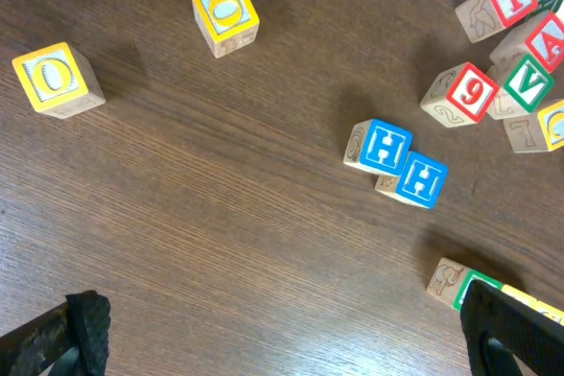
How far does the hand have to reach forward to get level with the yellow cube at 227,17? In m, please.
It's 0.150 m.
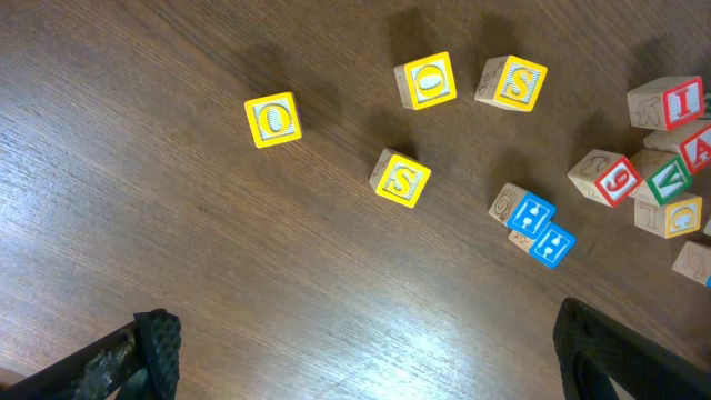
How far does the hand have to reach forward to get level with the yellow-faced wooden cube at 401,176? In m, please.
It's 0.161 m.
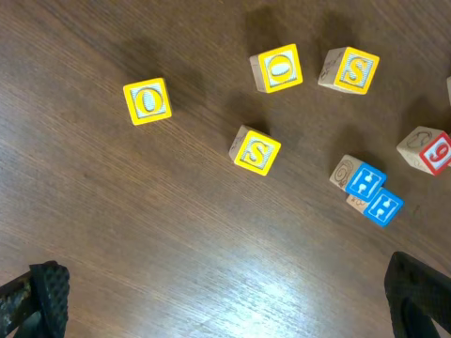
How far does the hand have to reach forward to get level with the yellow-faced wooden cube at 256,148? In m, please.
It's 0.161 m.
